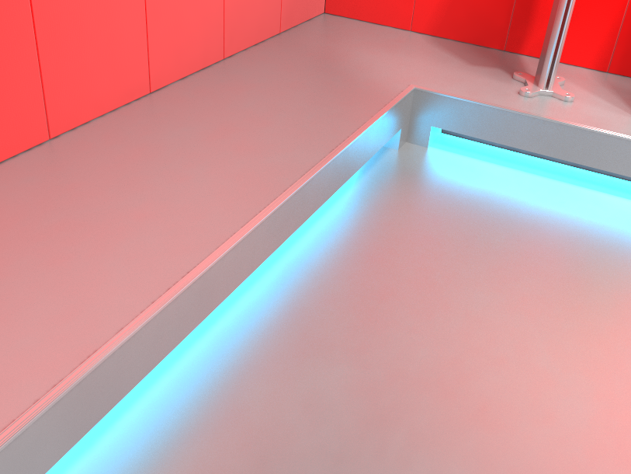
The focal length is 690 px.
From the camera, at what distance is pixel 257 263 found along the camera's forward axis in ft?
6.35

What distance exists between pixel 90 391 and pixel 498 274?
1313mm

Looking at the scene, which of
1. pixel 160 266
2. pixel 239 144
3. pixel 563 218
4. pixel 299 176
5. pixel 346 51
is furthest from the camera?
pixel 346 51

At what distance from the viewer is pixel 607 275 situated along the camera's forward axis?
2.22 metres

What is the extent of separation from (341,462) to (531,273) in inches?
39.6

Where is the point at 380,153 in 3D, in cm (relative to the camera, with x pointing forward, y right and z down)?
(287, 27, -35)

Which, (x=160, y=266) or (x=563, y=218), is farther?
(x=563, y=218)

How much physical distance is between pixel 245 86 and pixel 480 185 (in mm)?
1005

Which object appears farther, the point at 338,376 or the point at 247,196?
the point at 247,196

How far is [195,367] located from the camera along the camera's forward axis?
1.74m

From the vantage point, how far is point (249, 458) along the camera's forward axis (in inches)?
59.8

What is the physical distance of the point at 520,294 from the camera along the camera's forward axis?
6.88 ft

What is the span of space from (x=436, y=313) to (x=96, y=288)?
947 millimetres

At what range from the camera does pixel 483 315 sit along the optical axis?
6.55ft

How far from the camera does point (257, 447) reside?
1.54m

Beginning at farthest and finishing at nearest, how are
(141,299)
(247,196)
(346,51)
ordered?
(346,51) > (247,196) > (141,299)

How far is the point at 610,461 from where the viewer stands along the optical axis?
1574mm

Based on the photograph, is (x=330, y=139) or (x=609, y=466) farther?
(x=330, y=139)

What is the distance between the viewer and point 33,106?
2.09 m

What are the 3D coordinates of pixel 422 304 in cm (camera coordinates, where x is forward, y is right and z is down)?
(202, 32, 20)

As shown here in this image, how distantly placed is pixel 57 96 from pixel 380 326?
1226 millimetres

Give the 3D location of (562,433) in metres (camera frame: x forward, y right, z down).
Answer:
(1.64, 0.59, 0.47)

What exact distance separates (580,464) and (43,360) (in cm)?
119
